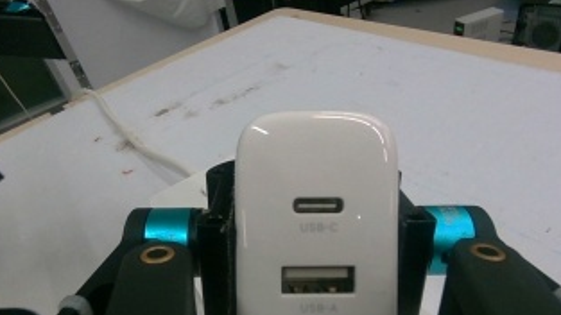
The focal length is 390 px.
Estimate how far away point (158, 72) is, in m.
0.56
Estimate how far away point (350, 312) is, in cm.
8.5
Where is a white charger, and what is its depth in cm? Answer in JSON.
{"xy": [318, 160], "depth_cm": 8.2}
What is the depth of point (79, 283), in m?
0.28
